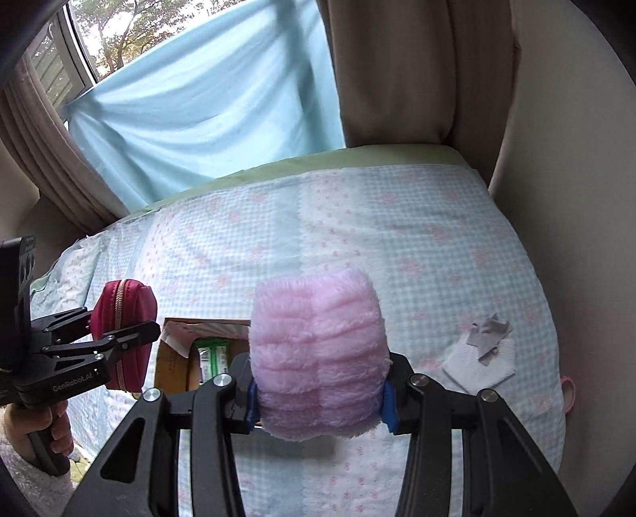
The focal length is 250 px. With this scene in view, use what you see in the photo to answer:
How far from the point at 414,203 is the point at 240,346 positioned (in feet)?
1.675

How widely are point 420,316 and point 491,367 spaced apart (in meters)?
0.172

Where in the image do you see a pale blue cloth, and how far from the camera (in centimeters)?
[206,107], 72.7 centimeters

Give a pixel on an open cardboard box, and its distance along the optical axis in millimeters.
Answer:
[186, 353], 450 millimeters

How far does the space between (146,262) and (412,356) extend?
31.64 inches

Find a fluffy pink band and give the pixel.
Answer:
(318, 358)

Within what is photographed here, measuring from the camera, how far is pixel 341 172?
65.3 cm

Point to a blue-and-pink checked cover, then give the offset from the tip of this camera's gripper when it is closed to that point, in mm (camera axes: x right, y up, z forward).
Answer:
[358,239], offset (87, 107, 403)

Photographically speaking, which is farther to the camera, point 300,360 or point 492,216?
point 492,216

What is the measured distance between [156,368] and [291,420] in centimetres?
44.2

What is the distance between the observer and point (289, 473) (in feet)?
1.042

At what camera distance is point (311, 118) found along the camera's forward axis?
835 millimetres

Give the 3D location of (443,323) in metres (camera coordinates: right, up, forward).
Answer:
(0.230, -0.096, 0.400)

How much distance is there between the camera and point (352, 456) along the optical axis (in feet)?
1.046

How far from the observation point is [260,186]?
2.289ft

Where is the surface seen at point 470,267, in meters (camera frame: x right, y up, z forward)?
(0.317, 0.010, 0.439)

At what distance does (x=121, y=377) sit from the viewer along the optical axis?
5.67 inches

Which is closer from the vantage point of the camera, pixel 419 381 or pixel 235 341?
pixel 419 381

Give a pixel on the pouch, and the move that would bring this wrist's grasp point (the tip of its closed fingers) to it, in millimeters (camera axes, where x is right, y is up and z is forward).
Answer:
[127, 318], offset (-154, -1, 19)

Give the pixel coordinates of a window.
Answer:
[99,35]

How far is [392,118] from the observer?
0.628m

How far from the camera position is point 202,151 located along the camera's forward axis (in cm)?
89.5

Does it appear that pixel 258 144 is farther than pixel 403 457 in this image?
Yes
